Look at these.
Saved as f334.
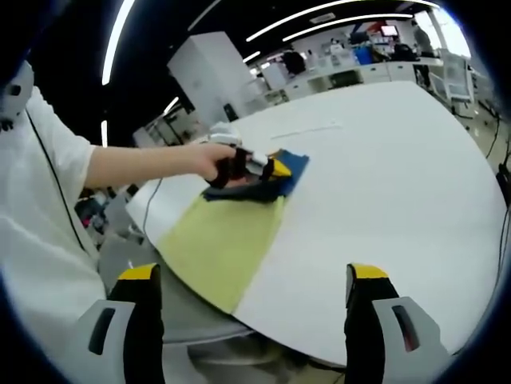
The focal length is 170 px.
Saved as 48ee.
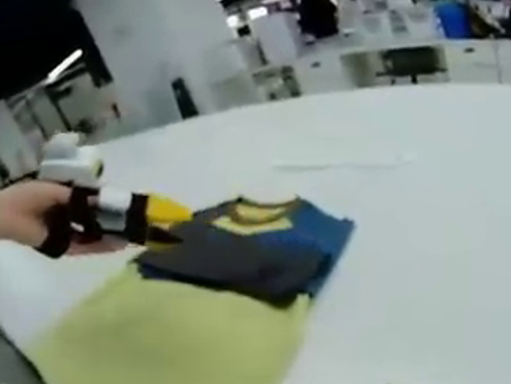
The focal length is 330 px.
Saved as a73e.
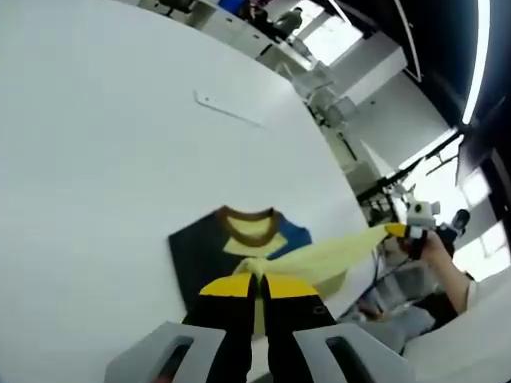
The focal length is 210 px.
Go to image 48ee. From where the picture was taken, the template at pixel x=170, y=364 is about 319 millimeters away.
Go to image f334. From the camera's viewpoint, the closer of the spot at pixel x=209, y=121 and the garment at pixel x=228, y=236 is the garment at pixel x=228, y=236.
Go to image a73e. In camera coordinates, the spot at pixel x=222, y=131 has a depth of 477 millimeters.
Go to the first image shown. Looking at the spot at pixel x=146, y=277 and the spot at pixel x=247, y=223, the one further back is the spot at pixel x=247, y=223.
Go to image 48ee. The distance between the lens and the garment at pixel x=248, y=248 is 470 millimeters.
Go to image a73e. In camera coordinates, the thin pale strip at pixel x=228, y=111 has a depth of 539 millimeters.
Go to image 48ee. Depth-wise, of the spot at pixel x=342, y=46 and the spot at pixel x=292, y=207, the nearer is the spot at pixel x=292, y=207.
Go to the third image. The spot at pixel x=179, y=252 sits 264 millimeters from the camera.
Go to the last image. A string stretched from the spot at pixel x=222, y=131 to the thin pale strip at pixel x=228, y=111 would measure 98 millimeters.
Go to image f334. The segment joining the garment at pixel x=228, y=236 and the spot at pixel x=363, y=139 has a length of 410 millimeters.
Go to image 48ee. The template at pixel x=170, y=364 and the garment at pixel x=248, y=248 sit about 201 millimeters from each other.
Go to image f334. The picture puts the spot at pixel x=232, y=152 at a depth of 324 millimeters.
